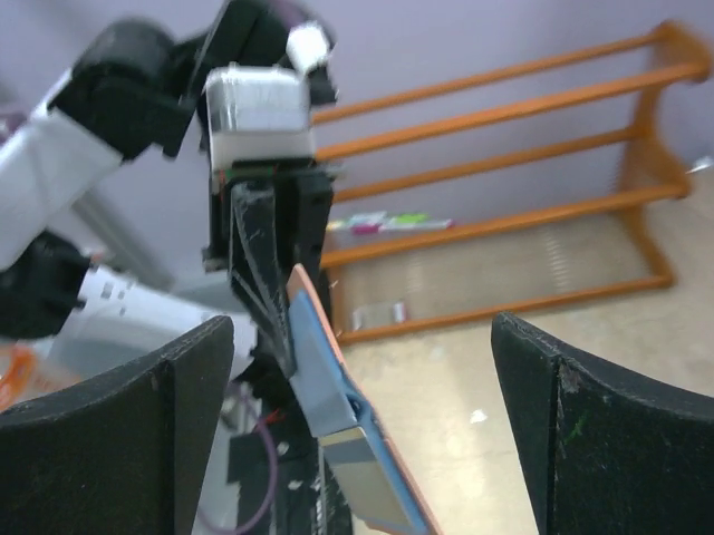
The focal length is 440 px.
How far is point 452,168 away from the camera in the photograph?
654 millimetres

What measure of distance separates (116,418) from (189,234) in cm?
76.0

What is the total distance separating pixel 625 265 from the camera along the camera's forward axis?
25.95 inches

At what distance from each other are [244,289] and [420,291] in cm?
46.2

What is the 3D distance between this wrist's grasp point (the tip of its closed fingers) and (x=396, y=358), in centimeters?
51.8

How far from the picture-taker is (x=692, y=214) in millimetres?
696

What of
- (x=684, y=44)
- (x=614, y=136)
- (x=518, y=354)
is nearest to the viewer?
(x=518, y=354)

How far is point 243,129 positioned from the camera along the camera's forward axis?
198 mm

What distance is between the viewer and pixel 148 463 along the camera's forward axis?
0.091m

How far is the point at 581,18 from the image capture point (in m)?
0.581

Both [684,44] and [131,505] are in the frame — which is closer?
[131,505]

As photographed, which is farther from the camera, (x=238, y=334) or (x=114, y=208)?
(x=114, y=208)

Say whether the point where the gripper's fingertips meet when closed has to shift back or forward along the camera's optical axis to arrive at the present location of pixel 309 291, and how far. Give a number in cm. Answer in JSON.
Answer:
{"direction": "forward", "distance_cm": 8.1}

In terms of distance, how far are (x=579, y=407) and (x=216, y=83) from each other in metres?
0.188

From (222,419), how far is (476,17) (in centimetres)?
65.8

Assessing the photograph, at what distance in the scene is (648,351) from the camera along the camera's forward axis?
574mm

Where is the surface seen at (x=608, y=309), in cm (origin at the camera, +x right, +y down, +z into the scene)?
(35.1, 5.2, 62.5)

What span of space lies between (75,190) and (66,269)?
0.459ft

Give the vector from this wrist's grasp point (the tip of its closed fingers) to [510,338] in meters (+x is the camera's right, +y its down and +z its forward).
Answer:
(0.044, 0.003, -0.020)

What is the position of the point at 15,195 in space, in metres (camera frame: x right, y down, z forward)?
(-0.252, -0.056, 0.312)

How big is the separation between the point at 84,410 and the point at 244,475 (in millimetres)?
583

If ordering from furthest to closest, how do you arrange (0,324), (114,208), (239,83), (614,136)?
1. (114,208)
2. (614,136)
3. (0,324)
4. (239,83)

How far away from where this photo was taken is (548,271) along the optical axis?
0.687 meters

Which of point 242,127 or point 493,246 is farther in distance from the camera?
point 493,246

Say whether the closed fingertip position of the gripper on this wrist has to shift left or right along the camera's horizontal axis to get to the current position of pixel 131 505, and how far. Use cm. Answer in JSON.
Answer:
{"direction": "left", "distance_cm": 4.4}

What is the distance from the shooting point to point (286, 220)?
0.859ft

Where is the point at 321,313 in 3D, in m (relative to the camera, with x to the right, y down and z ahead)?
(-0.022, 0.021, 0.229)
